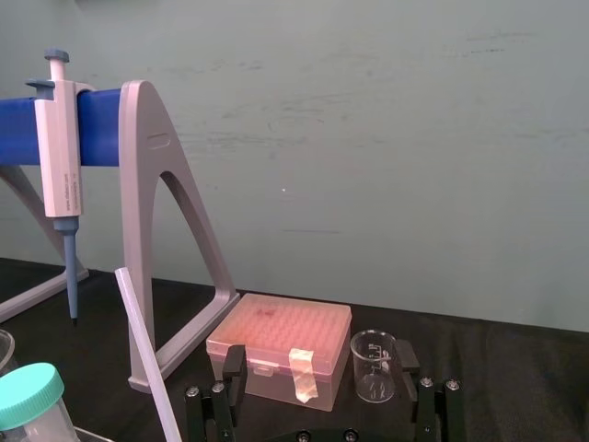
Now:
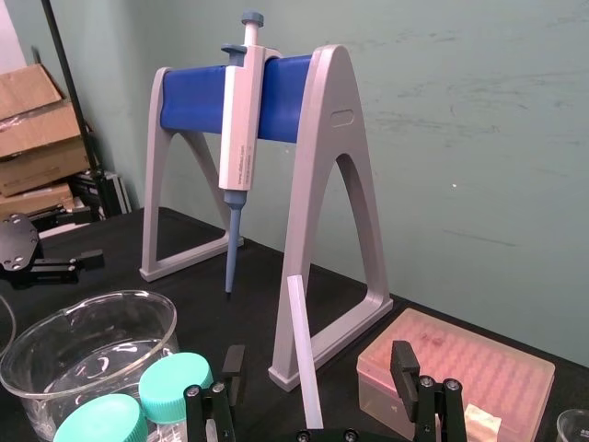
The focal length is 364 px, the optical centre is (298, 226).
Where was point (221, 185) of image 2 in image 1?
[48, 214]
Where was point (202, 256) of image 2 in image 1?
[41, 296]
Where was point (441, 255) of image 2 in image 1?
[284, 251]
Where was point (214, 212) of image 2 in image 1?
[51, 250]
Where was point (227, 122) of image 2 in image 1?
[45, 152]
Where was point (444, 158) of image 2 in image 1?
[270, 168]
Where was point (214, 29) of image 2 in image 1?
[16, 53]
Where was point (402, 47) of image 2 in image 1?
[219, 74]
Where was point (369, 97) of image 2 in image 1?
[197, 119]
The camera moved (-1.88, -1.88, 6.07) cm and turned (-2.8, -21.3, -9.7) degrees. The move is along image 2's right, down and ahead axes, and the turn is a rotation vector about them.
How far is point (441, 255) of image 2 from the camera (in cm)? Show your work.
Match in image 1: (284, 251)
Lens distortion: small
With the camera's turn undone = (284, 251) rotated by (2.8, 21.3, 9.7) degrees = (420, 243)
Disparity in x = 420 − 441 = -21 px
Pixels from centre = 420 − 298 = 122 px
Depth = (focal length × move right − pixels from centre × move ahead) / disparity = (364 × (-1.88) − 122 × 6.07) / (-21) = (-684.32 − 740.54) / (-21) = -1424.86 / (-21) = 67.9 cm
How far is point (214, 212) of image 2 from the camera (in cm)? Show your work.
Match in image 1: (51, 250)
Lens distortion: small
With the camera's turn undone = (51, 250) rotated by (2.8, 21.3, 9.7) degrees = (215, 205)
Disparity in y = 205 − 212 = -7 px, too small to triangulate
Estimated depth ≈ 119.8 cm
